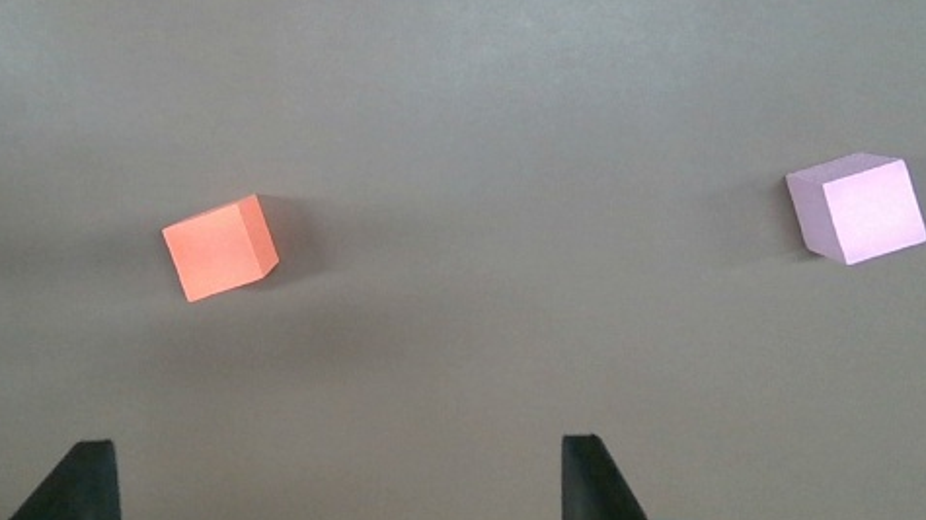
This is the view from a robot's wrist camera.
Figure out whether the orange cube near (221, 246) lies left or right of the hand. left
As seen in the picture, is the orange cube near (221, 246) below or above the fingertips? above
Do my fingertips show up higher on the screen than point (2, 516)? yes
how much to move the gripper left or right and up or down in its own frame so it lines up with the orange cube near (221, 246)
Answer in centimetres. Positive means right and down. (-11.3, 4.1)
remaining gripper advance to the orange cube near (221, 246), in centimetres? 39.5
